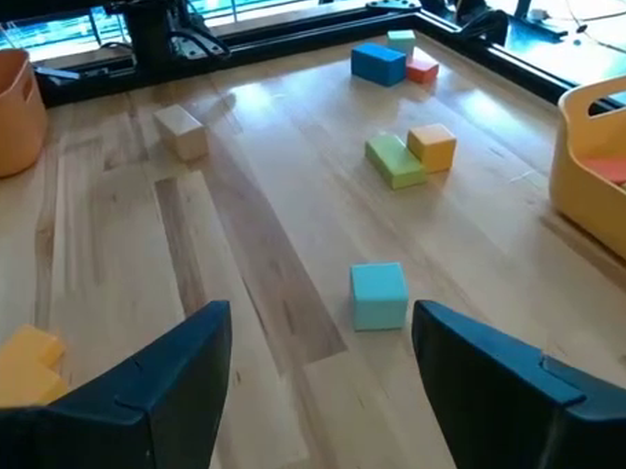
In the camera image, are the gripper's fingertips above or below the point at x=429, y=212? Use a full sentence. In the camera image, the gripper's fingertips are below the point at x=429, y=212.
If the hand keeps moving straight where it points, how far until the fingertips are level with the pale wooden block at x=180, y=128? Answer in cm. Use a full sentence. Moving straight along its axis, the tool tip reaches the level of the pale wooden block at x=180, y=128 after 33.2 centimeters.
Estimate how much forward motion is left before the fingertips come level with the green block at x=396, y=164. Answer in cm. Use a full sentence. The gripper's remaining advance to be level with the green block at x=396, y=164 is 27.6 centimeters.
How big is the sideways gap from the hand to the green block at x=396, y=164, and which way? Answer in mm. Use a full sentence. The sideways correction needed to align the end effector with the green block at x=396, y=164 is 82 millimeters to the right.
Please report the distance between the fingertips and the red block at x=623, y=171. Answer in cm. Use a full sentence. The gap from the gripper tips to the red block at x=623, y=171 is around 32.2 centimeters.
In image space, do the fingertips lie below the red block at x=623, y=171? Yes.
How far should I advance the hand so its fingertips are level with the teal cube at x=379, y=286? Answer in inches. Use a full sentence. The forward distance from the fingertips along the gripper's pointing direction to the teal cube at x=379, y=286 is 5.4 inches.
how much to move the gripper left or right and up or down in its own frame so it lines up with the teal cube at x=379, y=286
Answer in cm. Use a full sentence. The in-plane displacement from the gripper axis to the teal cube at x=379, y=286 amounts to 4.3 centimeters to the right and 5.9 centimeters down.
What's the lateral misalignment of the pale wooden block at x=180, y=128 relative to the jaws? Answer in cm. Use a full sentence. Measured sideways from the fingers, the position of the pale wooden block at x=180, y=128 is 10.8 centimeters to the left.
